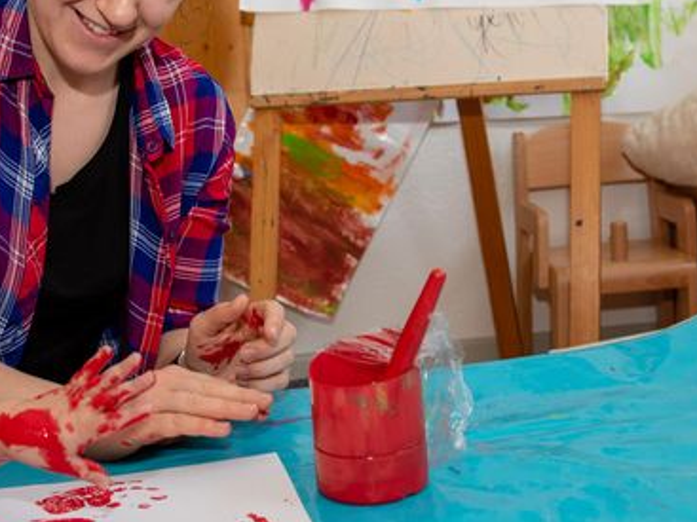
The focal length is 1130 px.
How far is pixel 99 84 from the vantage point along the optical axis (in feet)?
4.69

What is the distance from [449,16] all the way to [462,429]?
117cm

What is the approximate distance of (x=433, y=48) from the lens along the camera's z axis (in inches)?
82.8

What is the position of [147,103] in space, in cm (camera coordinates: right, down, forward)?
(-26, -20, 142)

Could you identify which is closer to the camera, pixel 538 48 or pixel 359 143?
pixel 538 48

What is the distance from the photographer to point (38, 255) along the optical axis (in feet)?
4.43

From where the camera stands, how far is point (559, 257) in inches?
111

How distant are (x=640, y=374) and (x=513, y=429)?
21cm

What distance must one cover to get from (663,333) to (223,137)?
60cm

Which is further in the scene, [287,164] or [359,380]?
[287,164]

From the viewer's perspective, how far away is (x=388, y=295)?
306cm

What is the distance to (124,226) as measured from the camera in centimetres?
146

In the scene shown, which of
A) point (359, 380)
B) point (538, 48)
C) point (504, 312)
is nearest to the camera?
point (359, 380)

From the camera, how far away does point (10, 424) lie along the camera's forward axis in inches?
36.2

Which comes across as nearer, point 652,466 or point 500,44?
point 652,466

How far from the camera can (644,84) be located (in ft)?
9.75

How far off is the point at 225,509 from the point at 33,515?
6.8 inches

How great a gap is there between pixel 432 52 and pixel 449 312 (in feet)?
3.69

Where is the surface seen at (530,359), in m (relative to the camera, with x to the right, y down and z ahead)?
(0.21, 0.12, 1.37)

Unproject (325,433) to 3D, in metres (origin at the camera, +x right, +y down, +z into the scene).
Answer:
(-0.02, 0.15, 1.01)

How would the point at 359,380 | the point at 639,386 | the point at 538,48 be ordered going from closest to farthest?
the point at 359,380
the point at 639,386
the point at 538,48

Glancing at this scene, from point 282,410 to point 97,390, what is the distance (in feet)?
1.24

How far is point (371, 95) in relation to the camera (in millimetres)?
2075
